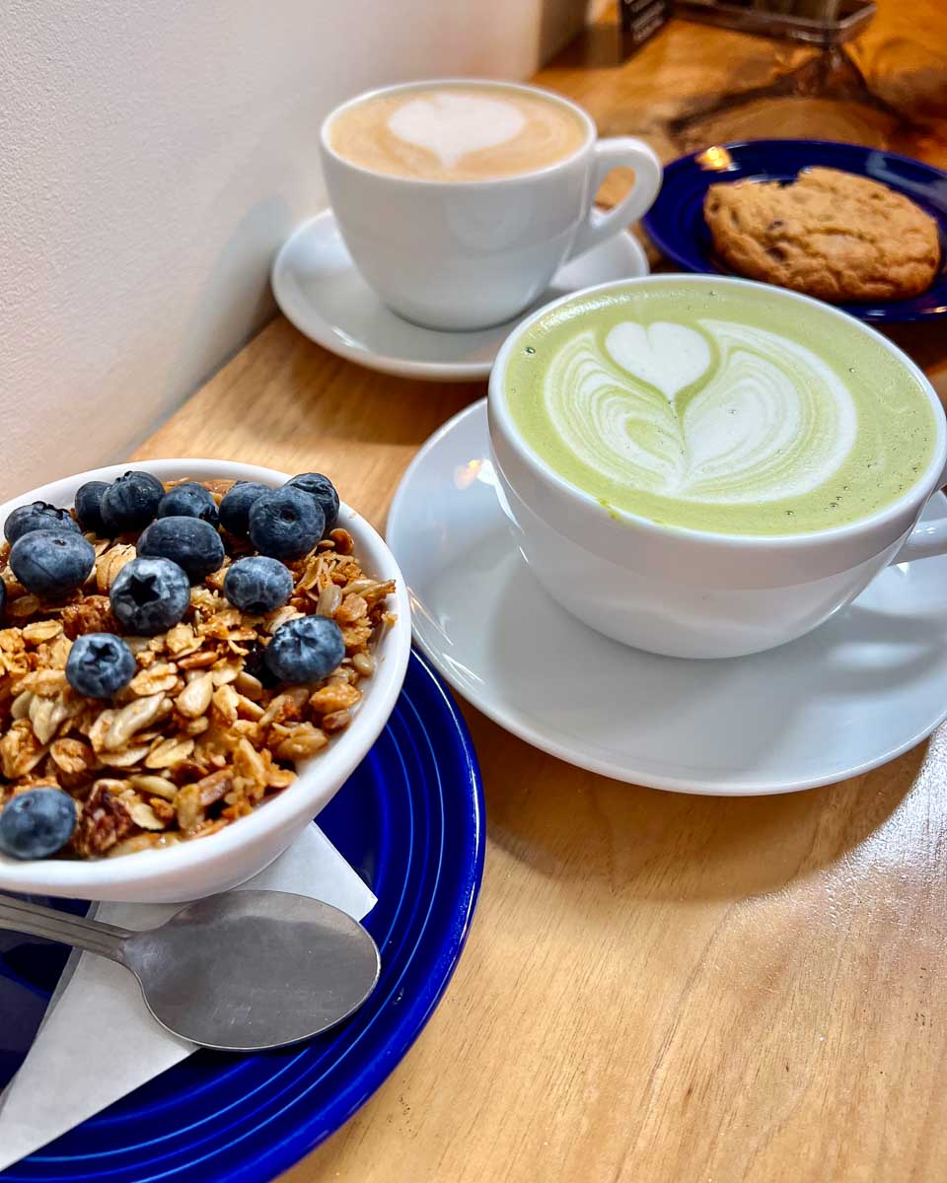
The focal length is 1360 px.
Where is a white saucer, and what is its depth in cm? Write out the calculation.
Position in the image: (392, 337)
Endpoints: (282, 309), (647, 270)
Size in pixels = √((647 - 282)² + (309 - 270)²) = 367 px
Actual size ≈ 13.3 cm
Depth = focal length · actual size / size in pixels = 1360 · 13.3 / 367 = 49.3 cm
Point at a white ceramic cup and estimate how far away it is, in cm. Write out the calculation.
Position in the image: (478, 223)
Endpoints: (345, 243), (656, 191)
Size in pixels = √((656 - 345)² + (243 - 191)²) = 315 px
Actual size ≈ 10.6 cm
Depth = focal length · actual size / size in pixels = 1360 · 10.6 / 315 = 45.8 cm
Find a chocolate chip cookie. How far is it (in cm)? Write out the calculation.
Position in the image: (824, 235)
Endpoints: (703, 211), (937, 255)
Size in pixels = √((937 - 703)² + (255 - 211)²) = 238 px
Actual size ≈ 9.0 cm
Depth = focal length · actual size / size in pixels = 1360 · 9.0 / 238 = 51.4 cm
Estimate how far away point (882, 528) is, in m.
0.33
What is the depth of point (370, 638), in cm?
33.1
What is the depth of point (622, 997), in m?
0.33
